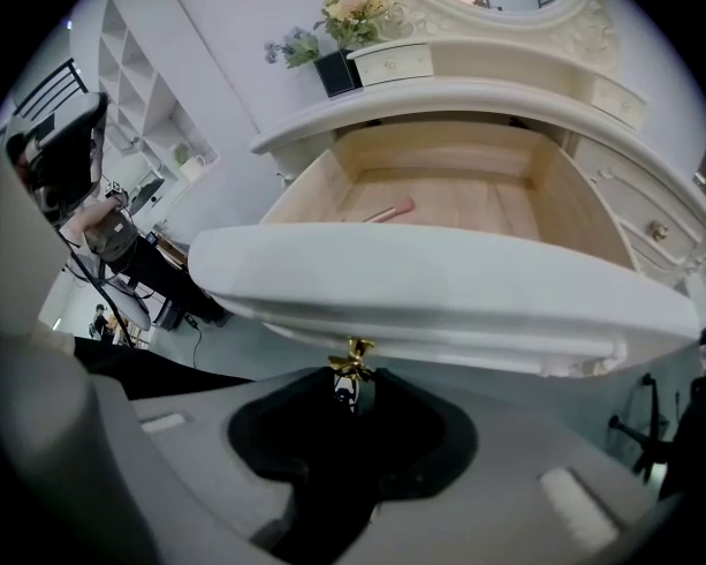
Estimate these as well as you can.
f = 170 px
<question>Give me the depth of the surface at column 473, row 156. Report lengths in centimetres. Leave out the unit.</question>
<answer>20.5</answer>
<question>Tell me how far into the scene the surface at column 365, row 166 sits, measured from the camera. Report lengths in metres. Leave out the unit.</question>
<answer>0.249</answer>
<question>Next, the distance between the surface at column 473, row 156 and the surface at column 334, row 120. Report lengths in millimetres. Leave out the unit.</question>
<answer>216</answer>
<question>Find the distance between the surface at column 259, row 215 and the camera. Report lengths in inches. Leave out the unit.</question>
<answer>33.0</answer>
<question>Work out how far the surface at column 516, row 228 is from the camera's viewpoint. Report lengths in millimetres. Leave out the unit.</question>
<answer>155</answer>
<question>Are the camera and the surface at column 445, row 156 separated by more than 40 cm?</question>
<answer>No.</answer>
